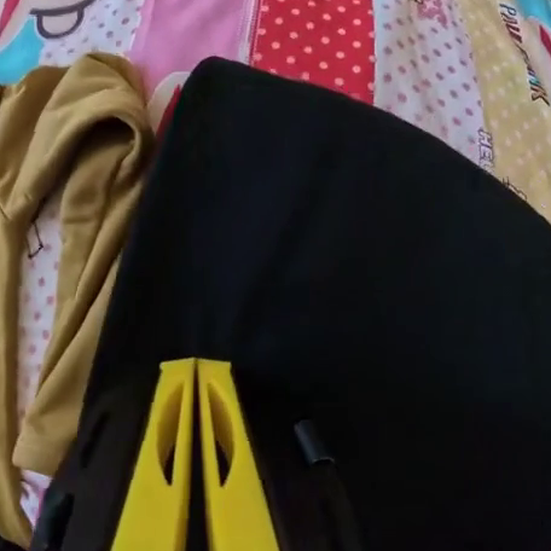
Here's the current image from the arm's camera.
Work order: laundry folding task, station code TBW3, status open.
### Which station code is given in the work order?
The station code is TBW3.

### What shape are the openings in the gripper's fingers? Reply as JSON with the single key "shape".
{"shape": "elongated oval"}

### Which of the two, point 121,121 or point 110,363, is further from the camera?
point 121,121

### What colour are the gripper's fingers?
The gripper's fingers are yellow.

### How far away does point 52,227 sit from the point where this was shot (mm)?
Approximately 269mm.

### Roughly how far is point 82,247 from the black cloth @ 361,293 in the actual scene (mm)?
The distance is about 227mm.

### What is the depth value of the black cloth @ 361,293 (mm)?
About 174mm.

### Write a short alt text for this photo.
Gripper above clothes on patterned fabric

